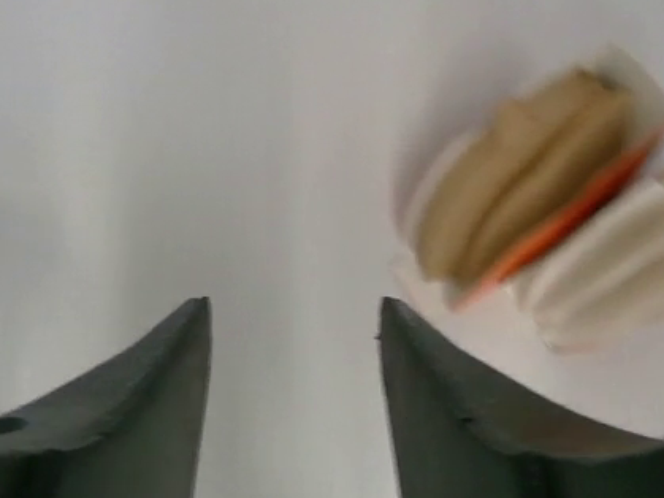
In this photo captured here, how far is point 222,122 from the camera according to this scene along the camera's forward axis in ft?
1.49

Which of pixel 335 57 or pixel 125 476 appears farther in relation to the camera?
pixel 335 57

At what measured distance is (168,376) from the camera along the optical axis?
0.10m

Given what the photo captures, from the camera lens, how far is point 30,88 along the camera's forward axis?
463 mm

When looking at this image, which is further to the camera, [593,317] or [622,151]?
[593,317]

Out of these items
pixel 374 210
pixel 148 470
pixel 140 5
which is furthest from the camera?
pixel 140 5

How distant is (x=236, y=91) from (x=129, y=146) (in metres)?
0.09

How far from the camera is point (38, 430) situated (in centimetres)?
7.3

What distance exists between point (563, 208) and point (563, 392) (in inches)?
4.99

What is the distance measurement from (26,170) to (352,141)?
0.800ft

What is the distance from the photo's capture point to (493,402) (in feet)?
0.29

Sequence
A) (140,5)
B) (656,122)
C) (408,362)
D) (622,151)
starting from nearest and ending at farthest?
(408,362), (656,122), (622,151), (140,5)

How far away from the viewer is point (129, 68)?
463mm

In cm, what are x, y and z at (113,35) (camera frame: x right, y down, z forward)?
(-17.0, -16.5, 46.9)

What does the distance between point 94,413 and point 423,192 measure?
32.3cm

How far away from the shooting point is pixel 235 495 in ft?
1.32

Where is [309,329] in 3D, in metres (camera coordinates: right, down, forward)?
(-0.015, 0.054, 0.422)

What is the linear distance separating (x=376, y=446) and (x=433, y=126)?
8.83 inches

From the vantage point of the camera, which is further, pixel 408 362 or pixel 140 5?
pixel 140 5

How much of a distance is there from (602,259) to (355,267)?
0.15m

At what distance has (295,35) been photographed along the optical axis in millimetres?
465

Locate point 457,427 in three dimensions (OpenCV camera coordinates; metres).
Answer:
(0.016, 0.023, 0.081)

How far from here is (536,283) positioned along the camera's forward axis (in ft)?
1.27
